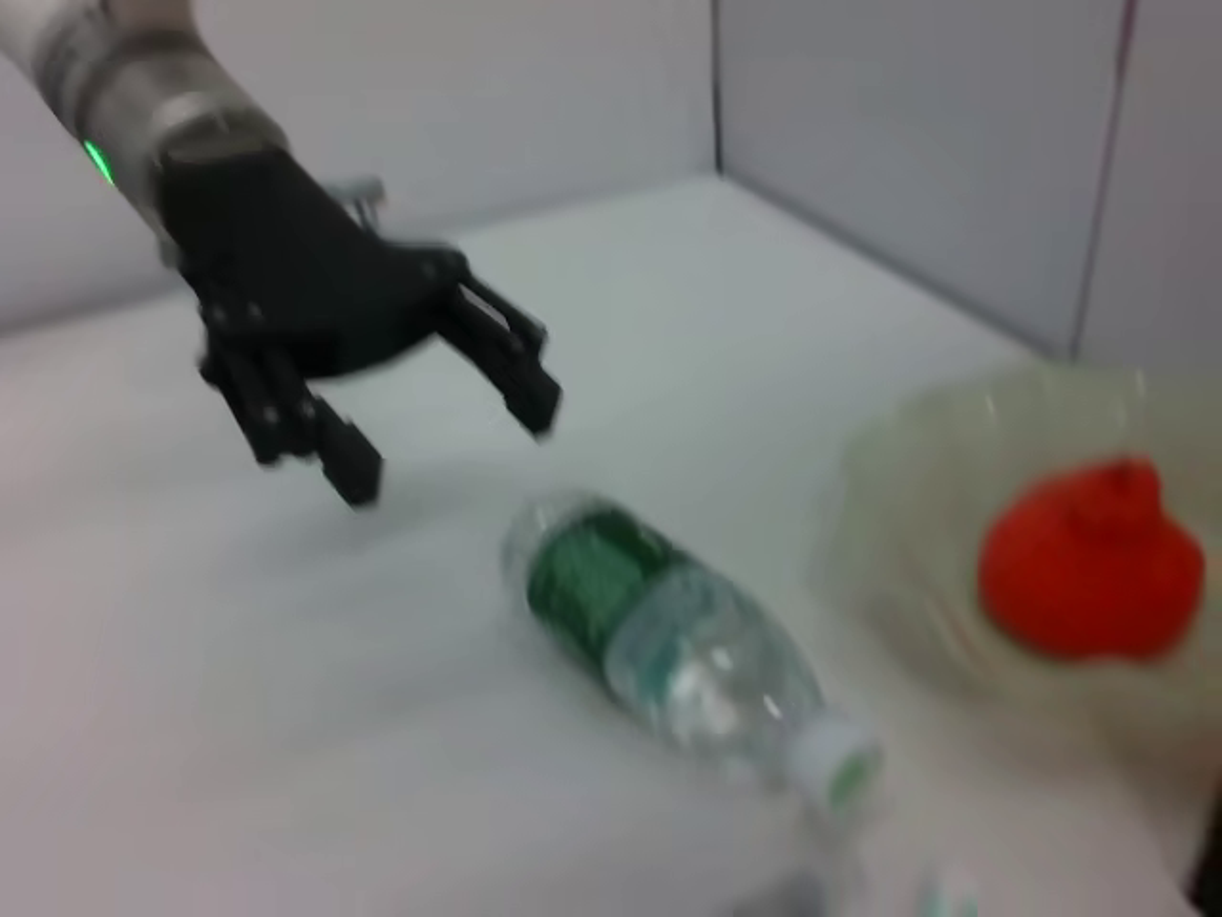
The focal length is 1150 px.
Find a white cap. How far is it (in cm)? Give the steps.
Location: (833, 765)
Opposite edges: (801, 794), (866, 729)
Span in pixels = √((866 - 801)² + (794 - 729)²) = 92 px
Physical span ≈ 3.0 cm
Depth = focal length × physical span / span in pixels = 1150 × 3.0 / 92 = 37.5 cm
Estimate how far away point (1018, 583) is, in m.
0.441
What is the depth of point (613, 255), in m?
0.812
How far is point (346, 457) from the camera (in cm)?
37.0
